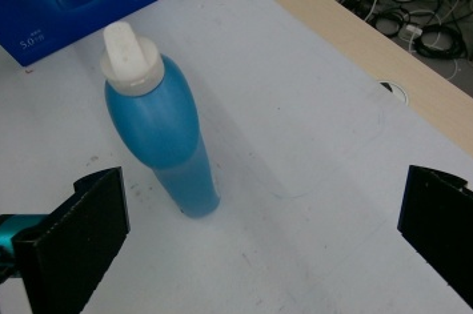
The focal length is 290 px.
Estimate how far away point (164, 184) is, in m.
0.219
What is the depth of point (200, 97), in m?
0.371
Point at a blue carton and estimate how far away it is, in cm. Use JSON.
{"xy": [35, 27], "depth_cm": 37.9}
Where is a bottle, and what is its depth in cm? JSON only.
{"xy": [149, 101], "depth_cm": 15.3}
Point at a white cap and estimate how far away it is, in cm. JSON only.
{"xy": [132, 68], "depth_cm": 13.9}
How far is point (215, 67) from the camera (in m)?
0.390
